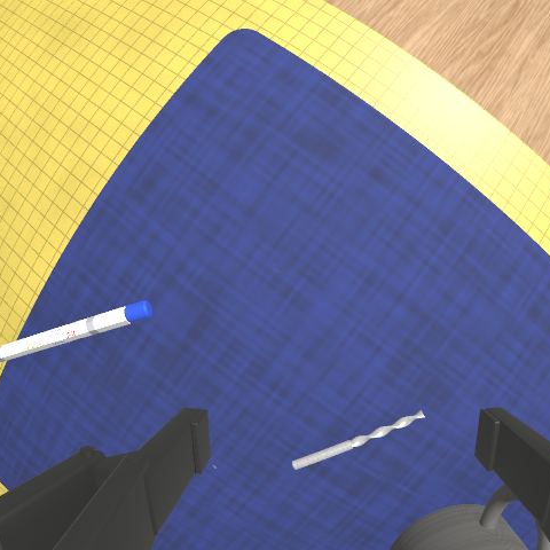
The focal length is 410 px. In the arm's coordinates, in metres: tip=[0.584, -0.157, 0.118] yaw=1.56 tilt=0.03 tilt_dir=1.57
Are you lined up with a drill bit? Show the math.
Drill bit: at (353, 442)
Spot straight below the gripper: (336, 399)
Gap right in the image ≈ 0.009 m
Gap up in the image ≈ -0.023 m
Image right, in the arm's axes = (cos(yaw), sin(yaw)) = (cos(1.56), sin(1.56)) = (0.011, 1.000)
Image up, in the arm's axes = (-sin(yaw), cos(yaw)) = (-1.000, 0.011)
Move = gap right × image right + gap up × image up = 0.009 × (0.011, 1.000) + (-0.023) × (-1.000, 0.011) = (0.023, 0.009) m
New position = tip + move = (0.584, -0.157) + (0.023, 0.009) = (0.607, -0.148) m
Distance to move = √(0.023² + 0.009²) = 0.025 m
Lined up (within 0.02 m)? 0.025 ≥ 0.02, so no
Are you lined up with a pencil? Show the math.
Pencil: at (71, 331)
Spot straight below the gripper: (336, 399)
Gap right in the image ≈ -0.134 m
Gap up in the image ≈ 0.030 m
Image right, in the arm's axes = (cos(yaw), sin(yaw)) = (cos(1.56), sin(1.56)) = (0.011, 1.000)
Image up, in the arm's axes = (-sin(yaw), cos(yaw)) = (-1.000, 0.011)
Move = gap right × image right + gap up × image up = -0.134 × (0.011, 1.000) + 0.030 × (-1.000, 0.011) = (-0.031, -0.134) m
New position = tip + move = (0.584, -0.157) + (-0.031, -0.134) = (0.553, -0.291) m
Distance to move = √((-0.031)² + (-0.134)²) = 0.138 m
Lined up (within 0.02 m)? 0.138 ≥ 0.02, so no
